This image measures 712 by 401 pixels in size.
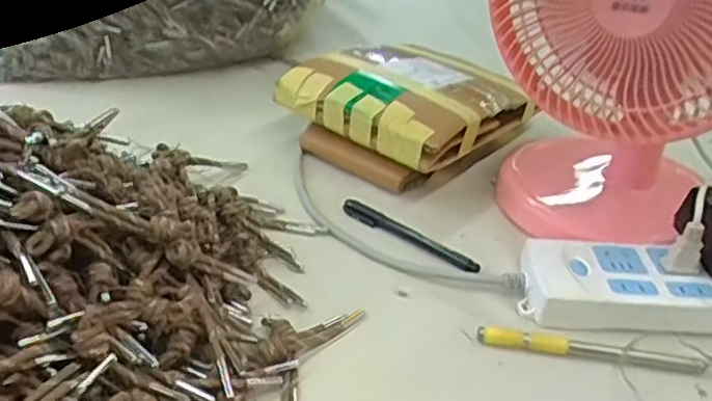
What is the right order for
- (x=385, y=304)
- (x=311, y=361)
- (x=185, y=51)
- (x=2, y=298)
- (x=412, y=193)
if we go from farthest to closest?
(x=185, y=51) > (x=412, y=193) > (x=385, y=304) > (x=311, y=361) > (x=2, y=298)

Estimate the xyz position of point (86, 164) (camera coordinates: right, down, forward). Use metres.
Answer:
(-0.174, -0.023, 0.439)

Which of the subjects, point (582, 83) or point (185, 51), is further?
point (185, 51)

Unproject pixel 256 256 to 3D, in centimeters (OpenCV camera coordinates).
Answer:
(-7.6, 4.3, 52.3)

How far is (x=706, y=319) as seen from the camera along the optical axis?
470mm

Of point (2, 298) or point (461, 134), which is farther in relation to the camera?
point (461, 134)

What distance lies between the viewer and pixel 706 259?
0.497 m

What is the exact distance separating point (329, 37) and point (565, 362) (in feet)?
2.286

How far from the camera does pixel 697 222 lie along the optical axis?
0.490 metres

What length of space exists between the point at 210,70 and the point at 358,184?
1.049ft

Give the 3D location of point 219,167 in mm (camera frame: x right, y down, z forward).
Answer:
(-124, -30, 618)

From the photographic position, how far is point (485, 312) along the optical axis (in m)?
0.491

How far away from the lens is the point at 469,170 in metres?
0.689

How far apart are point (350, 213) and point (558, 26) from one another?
23.7cm

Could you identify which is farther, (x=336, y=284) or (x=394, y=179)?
(x=394, y=179)

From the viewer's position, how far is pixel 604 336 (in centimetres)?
46.7

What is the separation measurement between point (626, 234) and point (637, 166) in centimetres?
6.3

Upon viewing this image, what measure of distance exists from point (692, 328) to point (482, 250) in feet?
0.536

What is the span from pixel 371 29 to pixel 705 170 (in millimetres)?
585

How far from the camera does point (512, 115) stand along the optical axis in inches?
27.67

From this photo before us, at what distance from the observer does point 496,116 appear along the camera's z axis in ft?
2.184

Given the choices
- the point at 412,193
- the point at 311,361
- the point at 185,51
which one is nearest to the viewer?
the point at 311,361

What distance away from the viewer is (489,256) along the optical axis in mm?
548
